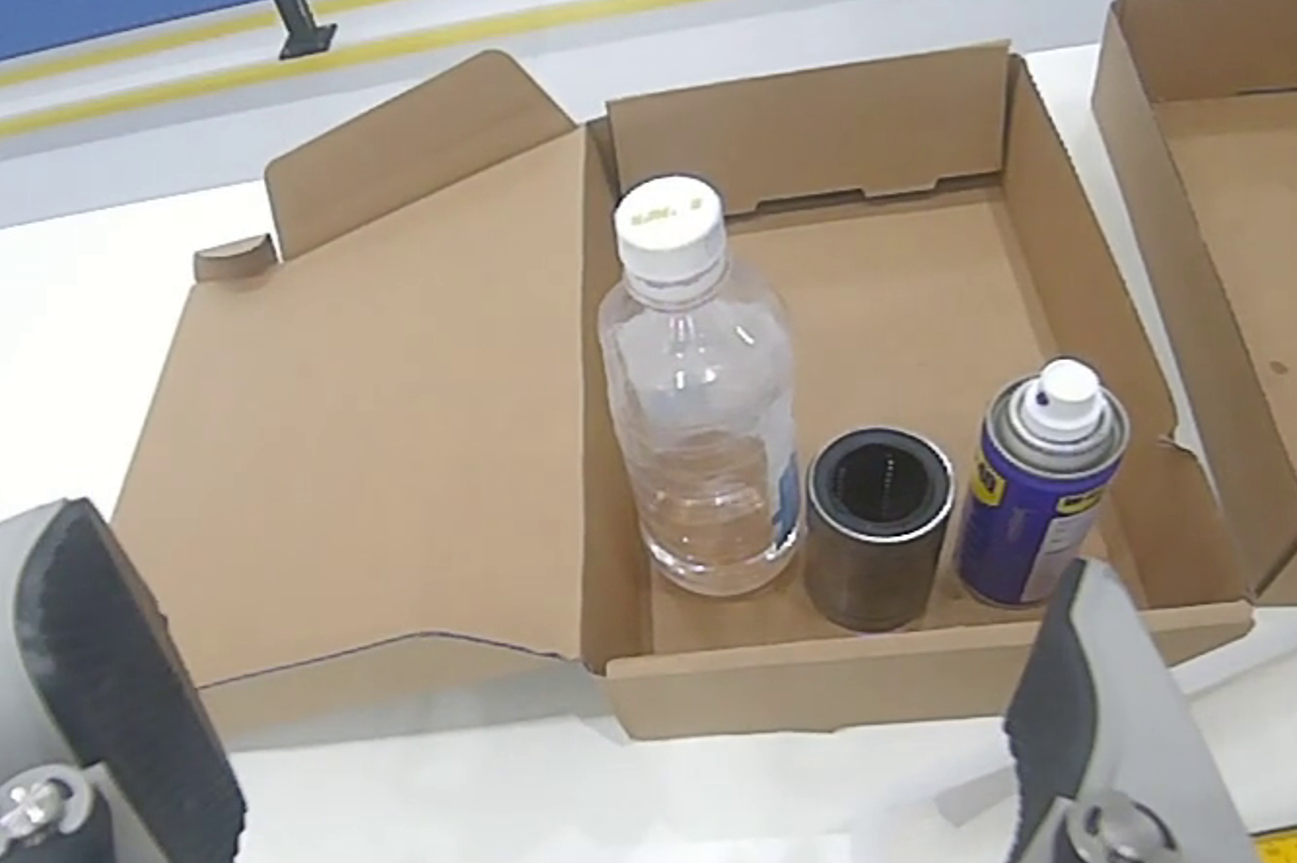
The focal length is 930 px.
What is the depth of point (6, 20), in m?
2.424
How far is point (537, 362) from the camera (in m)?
0.402
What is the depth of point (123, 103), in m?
2.381
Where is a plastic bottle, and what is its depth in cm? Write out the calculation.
Location: (697, 333)
Edges: (611, 399), (792, 371)
Size in the image = √((792 − 611)² + (399 − 371)²) = 183 px
Actual size ≈ 6.1 cm
Distance = focal length × actual size / size in the image = 930 × 6.1 / 183 = 31.0 cm
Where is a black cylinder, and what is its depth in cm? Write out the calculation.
Location: (879, 496)
Edges: (808, 524), (944, 534)
Size in the image = √((944 − 808)² + (534 − 524)²) = 136 px
Actual size ≈ 4.5 cm
Distance = focal length × actual size / size in the image = 930 × 4.5 / 136 = 30.8 cm
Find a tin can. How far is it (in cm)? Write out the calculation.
Location: (1051, 440)
Edges: (979, 458), (1095, 509)
Size in the image = √((1095 − 979)² + (509 − 458)²) = 127 px
Actual size ≈ 4.0 cm
Distance = focal length × actual size / size in the image = 930 × 4.0 / 127 = 29.3 cm
